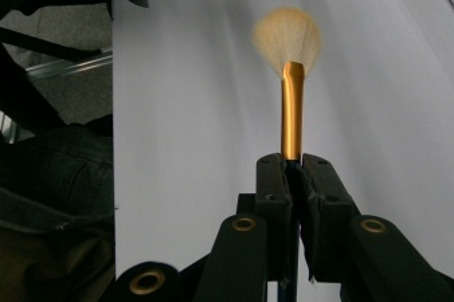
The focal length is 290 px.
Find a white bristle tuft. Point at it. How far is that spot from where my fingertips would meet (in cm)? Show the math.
Where the fingertips would meet: pixel (284, 172), depth ≈ 11.2 cm
White bristle tuft: pixel (286, 38), depth ≈ 8.6 cm
Forward = object depth - fingertip depth = 8.6 - 11.2 = -2.6 cm
Right of the fingertips ≈ -0.1 cm
Down from the fingertips ≈ -4.1 cm
Straight-line distance = √(forward² + right² + down²) = √((-2.6)² + (-0.1)² + (-4.1)²) = 4.9 cm
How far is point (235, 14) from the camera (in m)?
0.276
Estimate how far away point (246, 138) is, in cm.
21.9
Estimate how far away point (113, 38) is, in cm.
28.4
